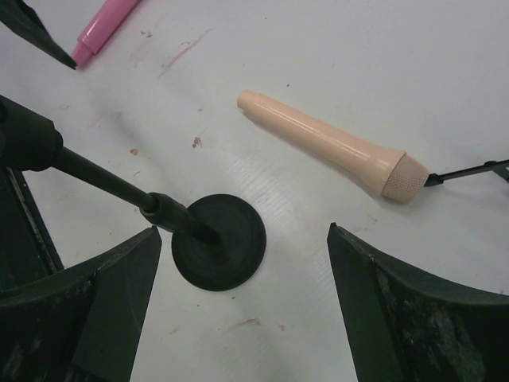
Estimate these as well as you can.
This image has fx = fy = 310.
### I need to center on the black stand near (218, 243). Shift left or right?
I'm going with left.

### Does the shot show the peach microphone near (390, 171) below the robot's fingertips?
No.

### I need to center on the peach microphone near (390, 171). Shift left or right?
I'm going with right.

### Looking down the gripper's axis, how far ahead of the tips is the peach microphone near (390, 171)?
0.123 meters from the fingertips.

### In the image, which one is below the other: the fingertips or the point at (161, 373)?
The point at (161, 373) appears below the fingertips in the image.

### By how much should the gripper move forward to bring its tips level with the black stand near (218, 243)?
Close to 0.099 meters.

